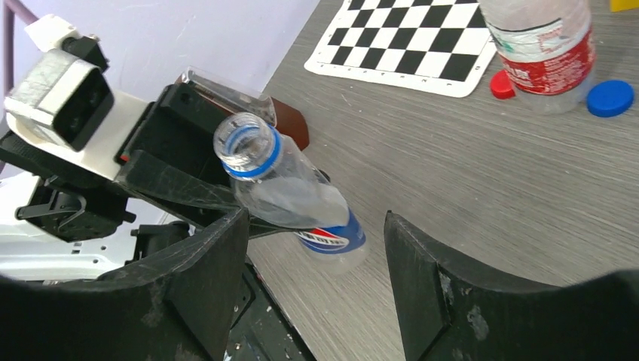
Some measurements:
Judging by the picture, is the blue cap @ (611, 95) right of the gripper or left of it?
right
Look at the red cap @ (502, 89). Is the blue label closer to the camera than that, or farther?
closer
Moving the red cap @ (502, 89) horizontally to reach the blue label: right or left?
left
Is the bottle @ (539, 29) left or right of the fingertips from this viewpoint?
right
In image coordinates, must the blue label move up or down to reach the bottle?
up
In the image, going from the bottle to the blue cap @ (611, 95), is the direction up or down?
down
